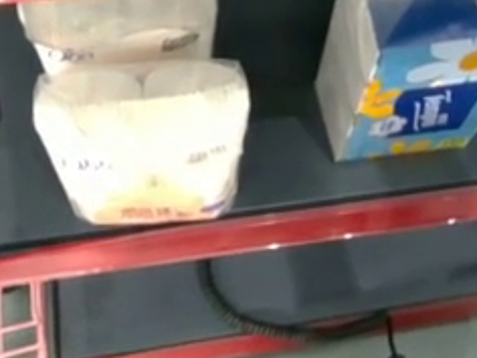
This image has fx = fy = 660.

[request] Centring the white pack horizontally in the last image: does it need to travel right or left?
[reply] right
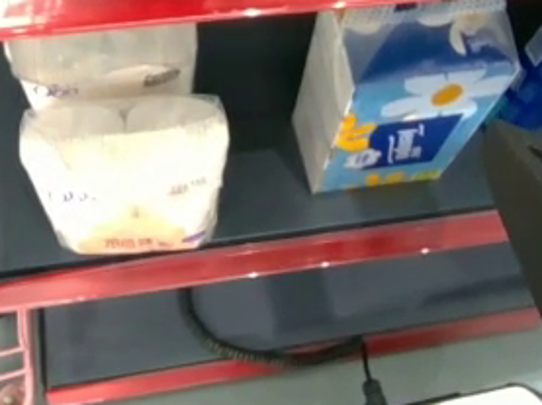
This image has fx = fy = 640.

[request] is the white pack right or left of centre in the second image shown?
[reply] left
